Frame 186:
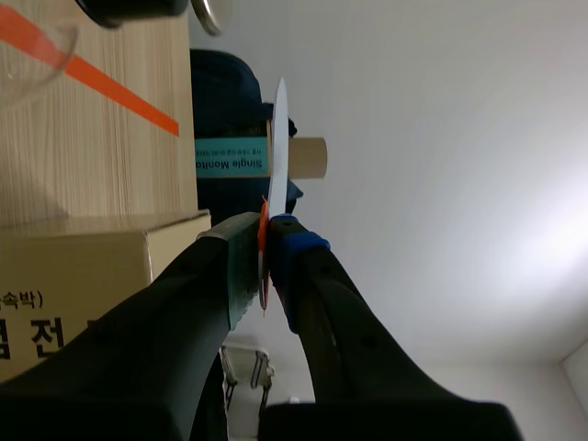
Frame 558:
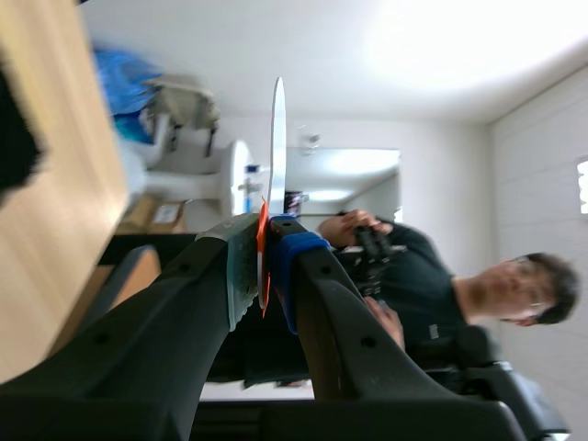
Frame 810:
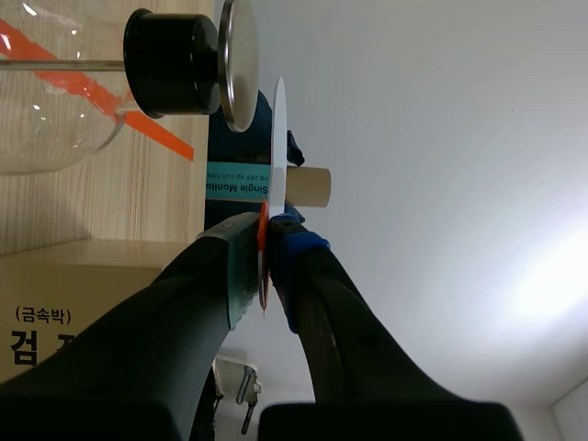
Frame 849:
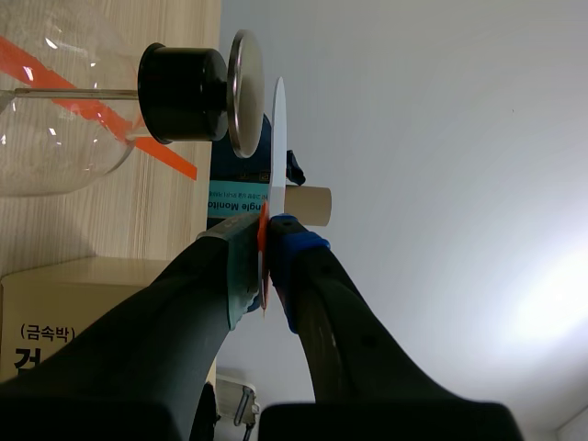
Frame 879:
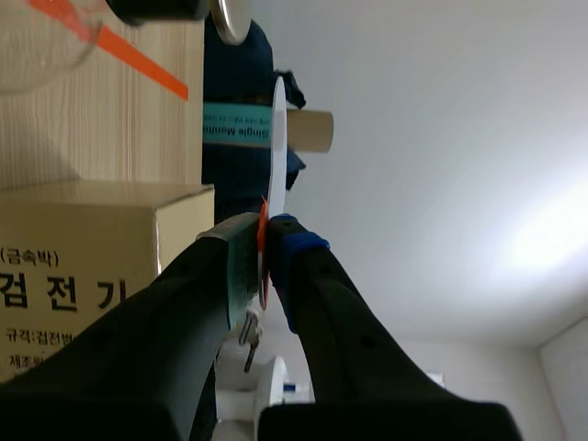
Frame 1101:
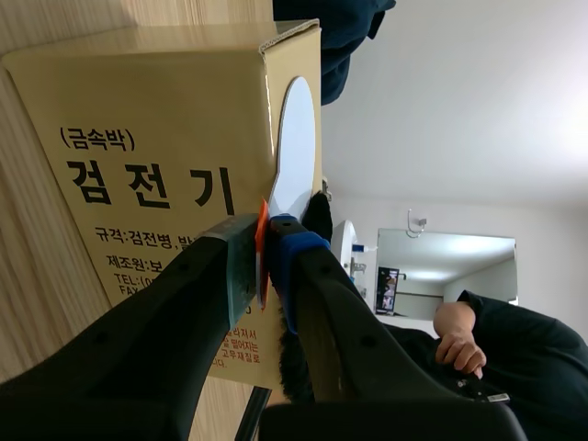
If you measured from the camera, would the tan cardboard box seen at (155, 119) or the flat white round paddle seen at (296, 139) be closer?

the tan cardboard box

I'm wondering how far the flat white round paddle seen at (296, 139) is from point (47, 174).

108 mm

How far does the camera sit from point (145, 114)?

127 mm

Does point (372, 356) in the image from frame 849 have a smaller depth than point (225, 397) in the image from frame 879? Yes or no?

yes

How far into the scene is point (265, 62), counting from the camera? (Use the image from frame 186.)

1057 mm

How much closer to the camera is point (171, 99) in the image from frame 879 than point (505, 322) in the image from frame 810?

1306 mm

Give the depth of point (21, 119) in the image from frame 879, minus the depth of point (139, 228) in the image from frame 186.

54 mm

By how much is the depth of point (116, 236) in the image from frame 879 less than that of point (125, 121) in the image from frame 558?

1833 mm

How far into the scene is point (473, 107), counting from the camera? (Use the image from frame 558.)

2256 mm

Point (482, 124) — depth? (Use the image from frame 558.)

2520 mm

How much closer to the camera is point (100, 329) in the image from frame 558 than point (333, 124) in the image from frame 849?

1087 mm

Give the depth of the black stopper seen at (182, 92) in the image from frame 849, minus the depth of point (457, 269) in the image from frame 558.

-2357 mm

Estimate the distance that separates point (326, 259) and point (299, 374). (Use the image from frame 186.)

2660 mm

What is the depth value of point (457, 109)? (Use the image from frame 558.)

2309 mm

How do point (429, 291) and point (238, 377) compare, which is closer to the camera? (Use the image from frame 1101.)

point (238, 377)

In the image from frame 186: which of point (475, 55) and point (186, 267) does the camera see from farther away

point (475, 55)

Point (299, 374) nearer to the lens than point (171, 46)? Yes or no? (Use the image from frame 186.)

no

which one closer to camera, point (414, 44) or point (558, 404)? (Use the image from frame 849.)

point (414, 44)

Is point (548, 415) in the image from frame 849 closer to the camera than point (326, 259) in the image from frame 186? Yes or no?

no

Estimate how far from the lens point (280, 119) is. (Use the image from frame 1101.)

131 mm

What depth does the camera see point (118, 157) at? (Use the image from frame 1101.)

140 mm

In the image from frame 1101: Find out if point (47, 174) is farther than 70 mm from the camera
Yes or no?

yes

